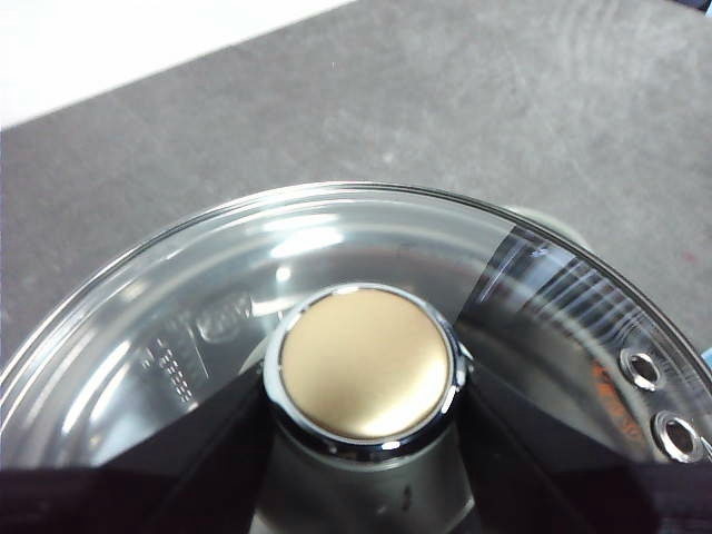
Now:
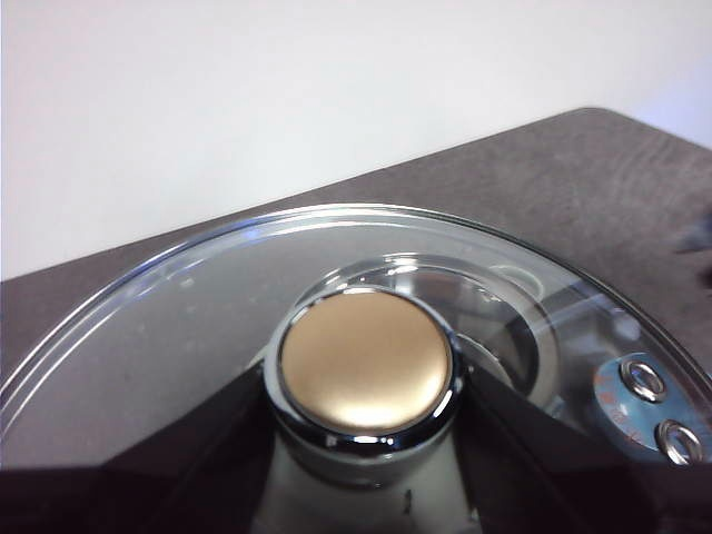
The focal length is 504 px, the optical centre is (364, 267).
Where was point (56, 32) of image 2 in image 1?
out of view
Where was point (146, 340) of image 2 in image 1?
out of view
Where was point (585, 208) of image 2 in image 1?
[537, 90]
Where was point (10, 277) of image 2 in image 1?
out of view
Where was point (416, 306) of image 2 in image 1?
moved
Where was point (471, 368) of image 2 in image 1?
on the gripper
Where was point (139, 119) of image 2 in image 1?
out of view
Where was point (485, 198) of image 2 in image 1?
[395, 84]
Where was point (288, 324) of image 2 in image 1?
moved
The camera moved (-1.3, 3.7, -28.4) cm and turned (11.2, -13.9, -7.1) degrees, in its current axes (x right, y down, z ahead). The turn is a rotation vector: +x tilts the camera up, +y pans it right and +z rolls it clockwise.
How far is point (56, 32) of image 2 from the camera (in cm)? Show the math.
Match in image 1: out of view, so can't triangulate
Estimated depth ≈ 61.1 cm
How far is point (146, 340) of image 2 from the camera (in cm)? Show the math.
Match in image 1: out of view, so can't triangulate
Estimated depth ≈ 17.3 cm
